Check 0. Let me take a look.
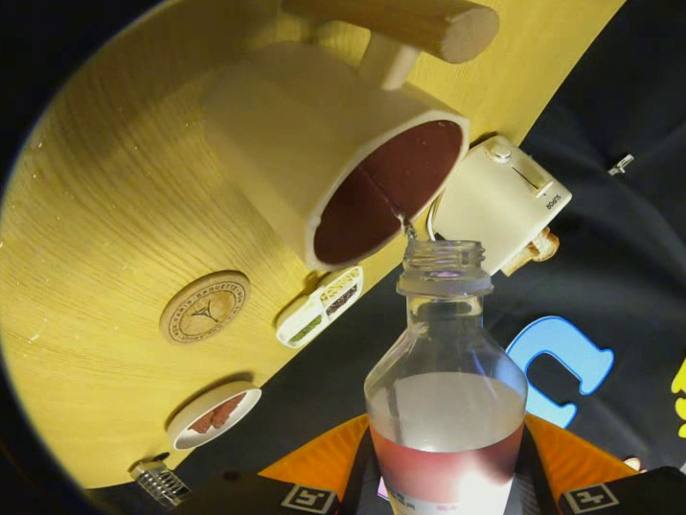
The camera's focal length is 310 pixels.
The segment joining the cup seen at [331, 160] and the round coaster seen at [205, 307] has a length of one hundred eighty-nine millimetres.
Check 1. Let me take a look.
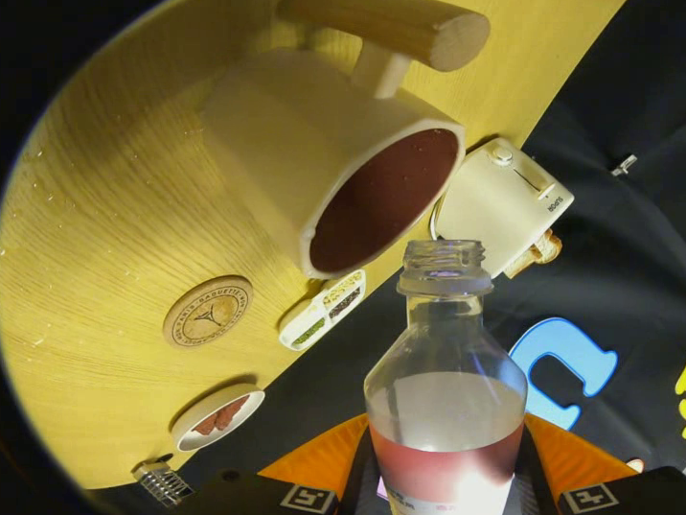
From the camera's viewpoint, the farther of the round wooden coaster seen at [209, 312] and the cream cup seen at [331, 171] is the round wooden coaster.
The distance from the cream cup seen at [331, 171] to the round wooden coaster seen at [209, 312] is one hundred ninety-three millimetres.
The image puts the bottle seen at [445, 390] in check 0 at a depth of eighty-six millimetres.
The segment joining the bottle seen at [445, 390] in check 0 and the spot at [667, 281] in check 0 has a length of one thousand one hundred six millimetres.
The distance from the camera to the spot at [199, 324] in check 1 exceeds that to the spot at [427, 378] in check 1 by one hundred thirty-five millimetres.
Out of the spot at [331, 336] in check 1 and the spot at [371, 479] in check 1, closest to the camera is the spot at [371, 479] in check 1.
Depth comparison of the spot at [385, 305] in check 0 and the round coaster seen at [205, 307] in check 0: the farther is the spot at [385, 305] in check 0.
